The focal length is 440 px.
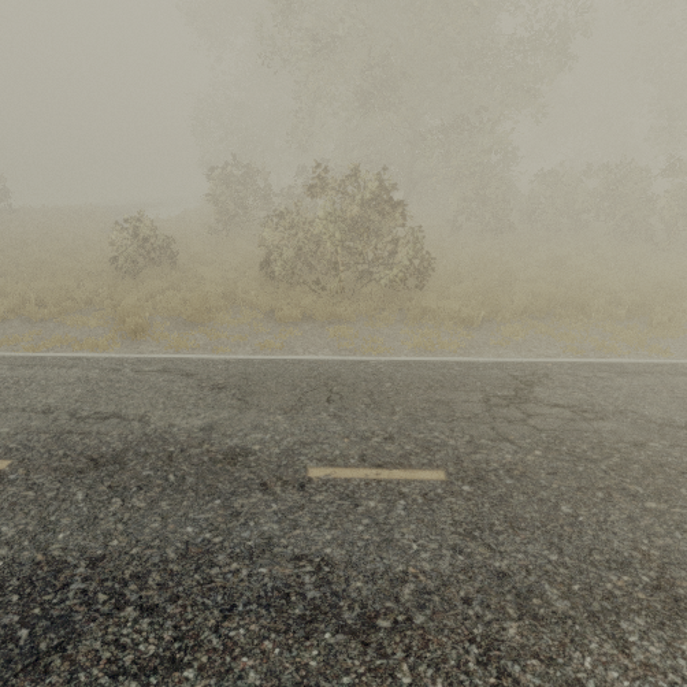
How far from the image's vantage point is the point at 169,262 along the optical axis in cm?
1596

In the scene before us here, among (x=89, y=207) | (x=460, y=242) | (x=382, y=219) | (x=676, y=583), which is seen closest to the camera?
(x=676, y=583)

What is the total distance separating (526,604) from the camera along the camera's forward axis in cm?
398

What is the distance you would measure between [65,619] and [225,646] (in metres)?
1.56

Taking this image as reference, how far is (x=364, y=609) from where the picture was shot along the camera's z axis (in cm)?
395

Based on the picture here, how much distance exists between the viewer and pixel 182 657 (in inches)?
141

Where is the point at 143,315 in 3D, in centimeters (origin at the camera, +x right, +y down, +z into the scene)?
(-512, -69, 1121)

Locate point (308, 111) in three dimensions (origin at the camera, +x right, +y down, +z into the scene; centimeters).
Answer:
(-165, -1085, 2125)

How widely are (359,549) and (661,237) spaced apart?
69.2ft

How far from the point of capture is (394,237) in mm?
11848

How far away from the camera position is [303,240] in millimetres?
12692

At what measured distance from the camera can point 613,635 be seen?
147 inches

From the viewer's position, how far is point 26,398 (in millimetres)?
7414

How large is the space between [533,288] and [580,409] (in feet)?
21.4

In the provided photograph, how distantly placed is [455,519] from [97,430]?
5290mm

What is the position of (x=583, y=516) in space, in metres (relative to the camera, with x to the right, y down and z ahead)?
(2.75, 1.99, 4.92)

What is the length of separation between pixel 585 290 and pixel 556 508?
908 centimetres

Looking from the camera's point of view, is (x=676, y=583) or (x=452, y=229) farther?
(x=452, y=229)

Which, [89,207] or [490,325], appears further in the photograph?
[89,207]

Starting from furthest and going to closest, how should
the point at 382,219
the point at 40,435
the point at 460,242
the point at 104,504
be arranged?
the point at 460,242, the point at 382,219, the point at 40,435, the point at 104,504

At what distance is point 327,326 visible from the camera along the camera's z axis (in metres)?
10.9

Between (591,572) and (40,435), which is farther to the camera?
(40,435)

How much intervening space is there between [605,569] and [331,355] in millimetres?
6159
